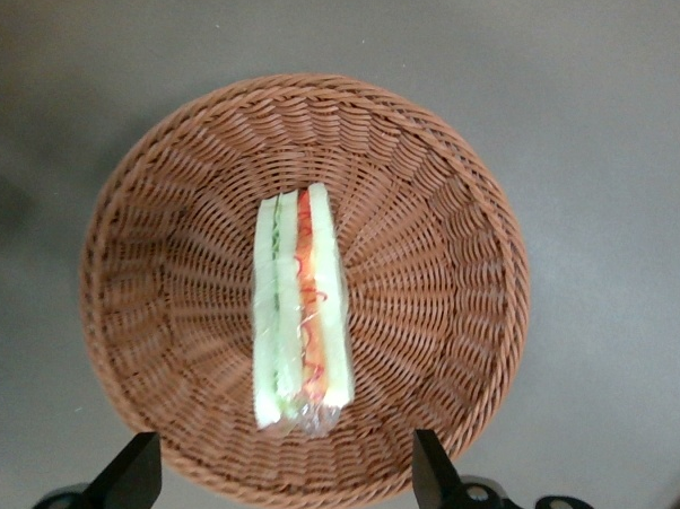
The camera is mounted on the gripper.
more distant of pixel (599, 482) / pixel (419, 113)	Pixel (599, 482)
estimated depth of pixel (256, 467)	32 centimetres
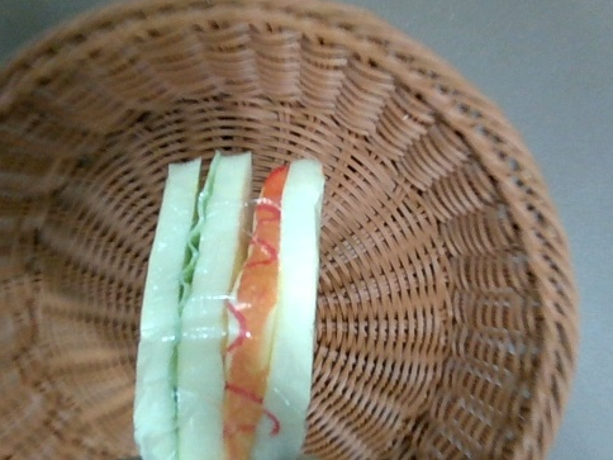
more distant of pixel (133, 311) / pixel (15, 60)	Pixel (133, 311)
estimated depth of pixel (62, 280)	25 centimetres
